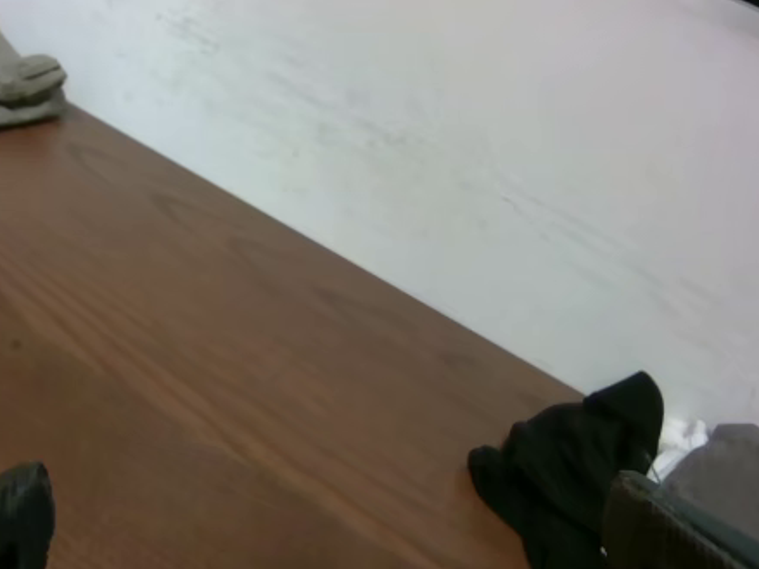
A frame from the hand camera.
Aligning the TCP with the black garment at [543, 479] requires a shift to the right.
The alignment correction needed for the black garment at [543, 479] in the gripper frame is 149 mm right and 201 mm down.
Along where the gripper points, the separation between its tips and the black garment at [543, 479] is 235 mm.
